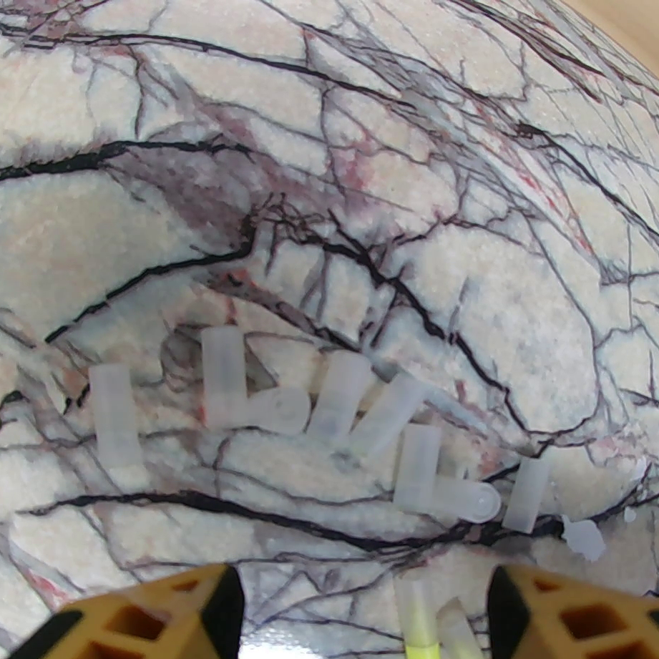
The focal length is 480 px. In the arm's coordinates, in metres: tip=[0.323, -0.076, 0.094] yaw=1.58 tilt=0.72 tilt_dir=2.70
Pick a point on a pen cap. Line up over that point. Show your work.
Pen cap: at (455, 632)
Going straight down, the gripper lands at: (260, 509)
Gap right in the image: about 0.084 m
Gap up in the image: about -0.066 m
Image right, in the arm's axes = (cos(yaw), sin(yaw)) = (cos(1.58), sin(1.58)) = (-0.009, 1.000)
Image up, in the arm's axes = (-sin(yaw), cos(yaw)) = (-1.000, -0.009)
Move = gap right * image right + gap up * image up = 0.084 * (-0.009, 1.000) + (-0.066) * (-1.000, -0.009) = (0.065, 0.085) m
Target = tip + move = (0.323, -0.076) + (0.065, 0.085) = (0.388, 0.009) m
Distance to move = sqrt(0.065^2 + 0.085^2) = 0.107 m
Lined up before moving (within 0.02 m)? 0.107 >= 0.02, so no
